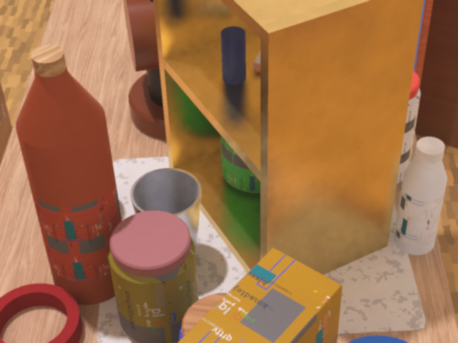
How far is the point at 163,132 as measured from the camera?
1170 mm

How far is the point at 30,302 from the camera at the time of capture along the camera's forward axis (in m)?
0.965

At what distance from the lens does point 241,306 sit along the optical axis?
622mm

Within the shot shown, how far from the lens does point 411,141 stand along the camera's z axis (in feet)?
3.502

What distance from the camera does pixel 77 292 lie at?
95.7 cm

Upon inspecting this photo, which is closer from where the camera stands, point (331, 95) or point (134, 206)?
point (331, 95)

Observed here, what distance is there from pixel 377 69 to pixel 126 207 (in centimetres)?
40.2

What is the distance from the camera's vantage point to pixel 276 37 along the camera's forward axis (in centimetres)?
73.8

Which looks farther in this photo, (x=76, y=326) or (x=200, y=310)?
(x=76, y=326)

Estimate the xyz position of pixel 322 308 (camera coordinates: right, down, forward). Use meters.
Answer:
(0.067, 0.099, 0.620)

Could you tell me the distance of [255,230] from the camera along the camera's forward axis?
103.1 cm

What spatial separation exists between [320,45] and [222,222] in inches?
13.24

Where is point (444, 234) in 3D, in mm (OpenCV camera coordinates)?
(582, 169, 2318)

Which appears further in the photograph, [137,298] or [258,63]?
[258,63]

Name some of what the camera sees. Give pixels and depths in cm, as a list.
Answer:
- cylinder (233, 55): 93.7 cm
- jar (153, 275): 84.8 cm

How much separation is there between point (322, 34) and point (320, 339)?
0.275 meters

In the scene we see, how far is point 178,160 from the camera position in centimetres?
111.7

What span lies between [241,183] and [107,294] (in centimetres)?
21.9
